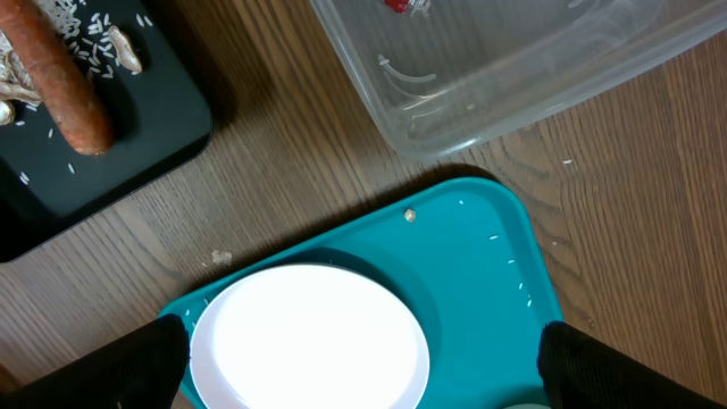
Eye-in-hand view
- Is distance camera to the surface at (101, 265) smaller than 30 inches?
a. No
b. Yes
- b.
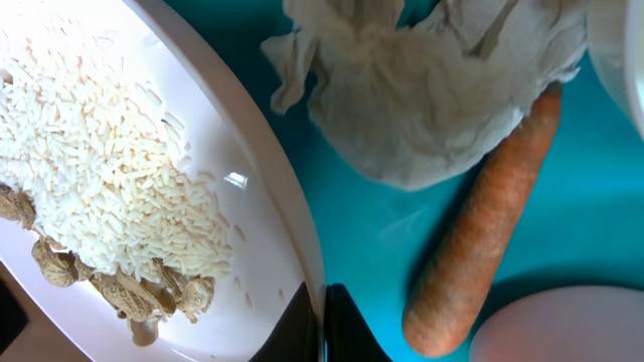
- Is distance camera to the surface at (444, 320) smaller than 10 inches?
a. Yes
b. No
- a.
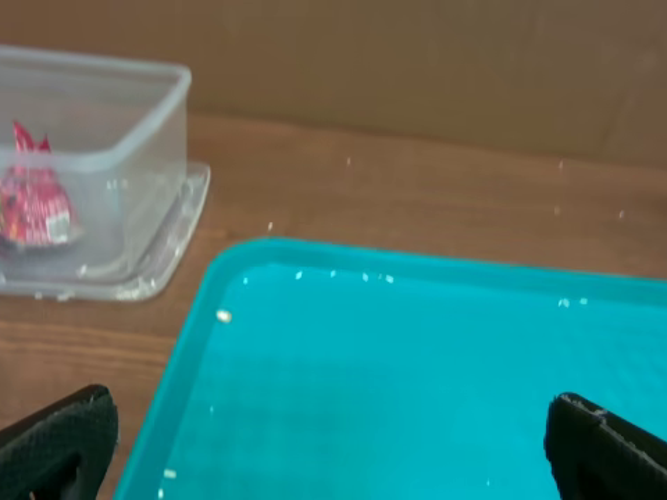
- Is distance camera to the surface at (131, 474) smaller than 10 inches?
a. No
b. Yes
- b.
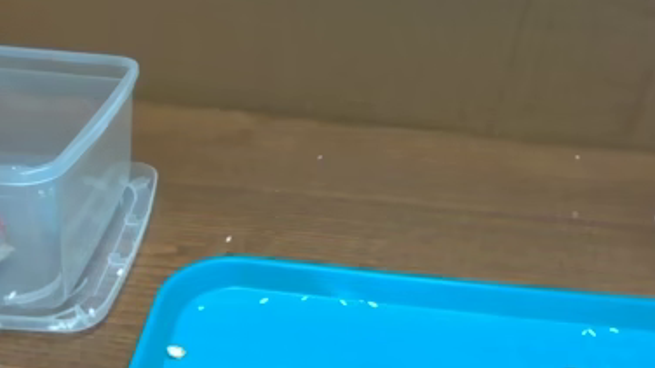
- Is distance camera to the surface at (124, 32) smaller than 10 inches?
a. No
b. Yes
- a.
